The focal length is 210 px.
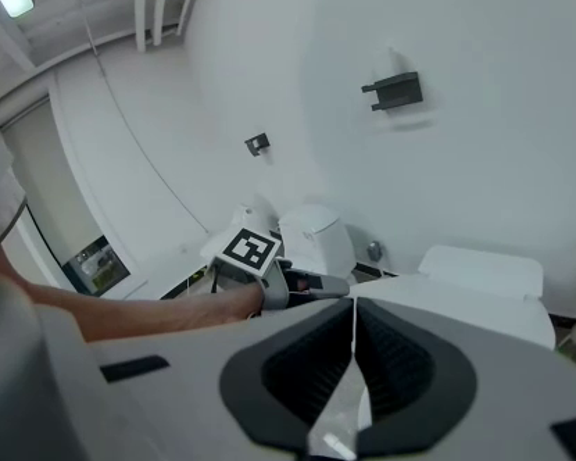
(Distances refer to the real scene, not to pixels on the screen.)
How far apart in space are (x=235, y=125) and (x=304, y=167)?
36.80 inches

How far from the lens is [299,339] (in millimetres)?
77

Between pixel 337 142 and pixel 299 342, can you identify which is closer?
pixel 299 342

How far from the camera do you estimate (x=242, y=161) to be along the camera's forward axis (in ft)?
6.736

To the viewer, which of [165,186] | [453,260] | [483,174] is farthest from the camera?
[165,186]

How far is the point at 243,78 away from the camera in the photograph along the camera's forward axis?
1.260m

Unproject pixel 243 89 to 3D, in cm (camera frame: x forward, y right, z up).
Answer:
(133.7, -37.1, 97.6)

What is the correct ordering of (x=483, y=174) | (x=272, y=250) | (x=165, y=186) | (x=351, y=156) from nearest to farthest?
(x=272, y=250) < (x=483, y=174) < (x=351, y=156) < (x=165, y=186)

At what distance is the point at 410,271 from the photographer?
102.1cm

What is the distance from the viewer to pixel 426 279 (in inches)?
22.86

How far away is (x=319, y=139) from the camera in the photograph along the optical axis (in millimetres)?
1001

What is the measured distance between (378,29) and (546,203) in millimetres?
798

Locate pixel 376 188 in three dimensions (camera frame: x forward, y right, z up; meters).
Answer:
(0.876, 0.398, 0.190)

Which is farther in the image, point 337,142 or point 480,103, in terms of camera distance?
point 337,142

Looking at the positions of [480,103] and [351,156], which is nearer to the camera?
[480,103]

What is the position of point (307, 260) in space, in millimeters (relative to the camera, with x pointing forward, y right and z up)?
(1113, 98, -158)

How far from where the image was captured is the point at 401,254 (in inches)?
39.27

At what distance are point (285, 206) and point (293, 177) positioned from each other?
0.418 metres

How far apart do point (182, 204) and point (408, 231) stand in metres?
2.362

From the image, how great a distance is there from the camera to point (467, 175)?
1.646 ft

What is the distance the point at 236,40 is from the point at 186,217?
1.888 metres

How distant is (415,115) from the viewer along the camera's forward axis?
1.771 feet

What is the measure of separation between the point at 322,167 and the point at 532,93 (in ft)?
3.227
